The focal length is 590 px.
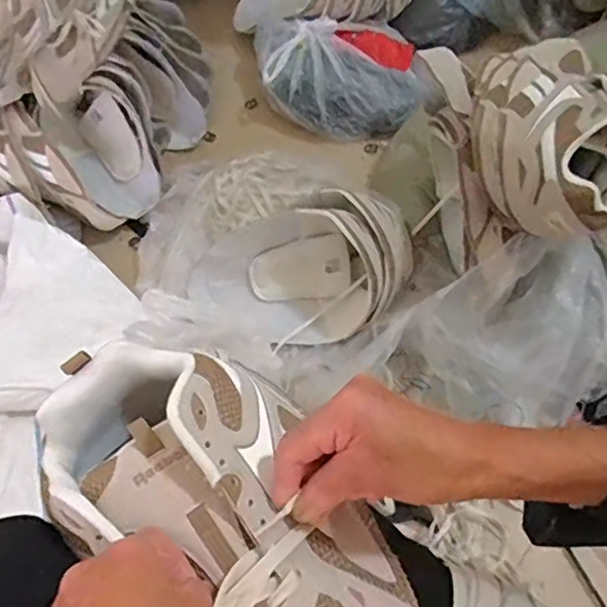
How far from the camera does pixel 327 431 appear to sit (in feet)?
0.963

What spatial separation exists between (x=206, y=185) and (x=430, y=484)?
2.116ft

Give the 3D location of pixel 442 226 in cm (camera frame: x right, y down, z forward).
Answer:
(19.0, -10.5, 80.9)

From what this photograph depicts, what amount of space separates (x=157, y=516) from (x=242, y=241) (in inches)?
19.58

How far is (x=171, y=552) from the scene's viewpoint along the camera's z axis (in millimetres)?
291

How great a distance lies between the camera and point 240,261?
2.548 feet

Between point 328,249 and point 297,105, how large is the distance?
0.960 feet

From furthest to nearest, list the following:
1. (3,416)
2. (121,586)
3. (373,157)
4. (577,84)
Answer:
(373,157)
(3,416)
(577,84)
(121,586)

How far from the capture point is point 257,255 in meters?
0.777

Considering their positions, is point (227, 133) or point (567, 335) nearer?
point (567, 335)

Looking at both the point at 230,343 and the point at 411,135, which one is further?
the point at 411,135

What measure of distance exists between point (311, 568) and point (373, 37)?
855mm

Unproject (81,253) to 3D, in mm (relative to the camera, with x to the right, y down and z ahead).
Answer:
(-299, -68, 794)

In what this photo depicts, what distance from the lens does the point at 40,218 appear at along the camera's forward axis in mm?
782

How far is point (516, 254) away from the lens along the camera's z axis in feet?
2.276

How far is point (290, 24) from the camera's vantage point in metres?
0.930

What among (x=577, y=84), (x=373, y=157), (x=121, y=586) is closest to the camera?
(x=121, y=586)

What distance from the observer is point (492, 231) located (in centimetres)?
68.8

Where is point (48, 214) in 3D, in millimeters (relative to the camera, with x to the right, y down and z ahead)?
(-355, -124, 821)

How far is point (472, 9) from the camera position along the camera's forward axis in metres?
1.002

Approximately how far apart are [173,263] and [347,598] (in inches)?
23.62

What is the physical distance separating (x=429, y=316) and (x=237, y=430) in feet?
1.375
